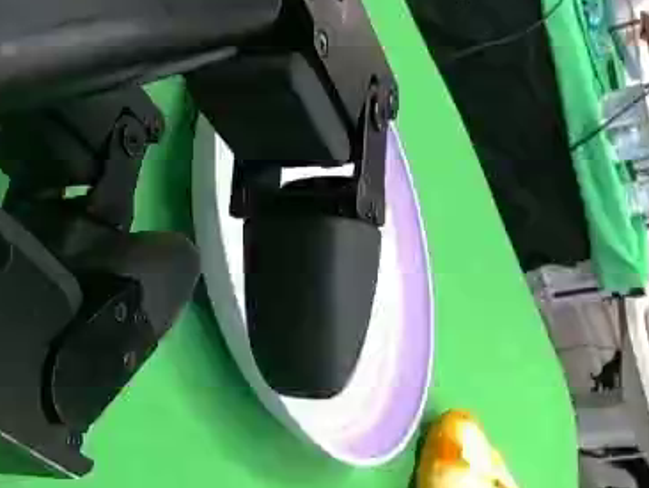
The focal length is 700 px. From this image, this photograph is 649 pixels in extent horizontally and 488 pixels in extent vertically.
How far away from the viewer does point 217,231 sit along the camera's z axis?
0.221 m

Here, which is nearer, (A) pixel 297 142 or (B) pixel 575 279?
(A) pixel 297 142

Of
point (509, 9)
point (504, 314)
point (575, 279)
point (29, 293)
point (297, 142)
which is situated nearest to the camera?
point (29, 293)

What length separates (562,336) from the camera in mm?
3170

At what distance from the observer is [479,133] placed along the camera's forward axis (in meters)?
0.982

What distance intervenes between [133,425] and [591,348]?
3.225 metres

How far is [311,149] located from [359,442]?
201mm

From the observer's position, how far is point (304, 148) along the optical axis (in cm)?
12.7

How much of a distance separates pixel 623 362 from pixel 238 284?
111.9 centimetres

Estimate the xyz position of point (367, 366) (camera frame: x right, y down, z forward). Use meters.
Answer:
(0.021, 0.059, 0.341)

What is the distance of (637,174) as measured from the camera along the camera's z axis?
103.2cm

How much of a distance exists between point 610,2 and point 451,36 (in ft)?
2.257

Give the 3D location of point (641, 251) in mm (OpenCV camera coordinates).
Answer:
(458, 10, 1031)

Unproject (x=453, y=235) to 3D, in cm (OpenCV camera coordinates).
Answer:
(9.5, -0.7, 52.3)

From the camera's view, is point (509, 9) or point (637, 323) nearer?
point (509, 9)

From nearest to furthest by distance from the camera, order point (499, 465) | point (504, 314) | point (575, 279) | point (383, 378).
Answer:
point (383, 378)
point (499, 465)
point (504, 314)
point (575, 279)

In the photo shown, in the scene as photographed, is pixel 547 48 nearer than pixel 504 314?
No

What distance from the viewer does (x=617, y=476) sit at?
11.525 feet

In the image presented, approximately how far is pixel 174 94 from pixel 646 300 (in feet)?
3.729

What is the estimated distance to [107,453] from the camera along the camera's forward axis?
7.55 inches

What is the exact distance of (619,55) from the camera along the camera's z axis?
1307 millimetres

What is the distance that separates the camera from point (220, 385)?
9.56 inches

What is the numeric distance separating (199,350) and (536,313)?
543 mm
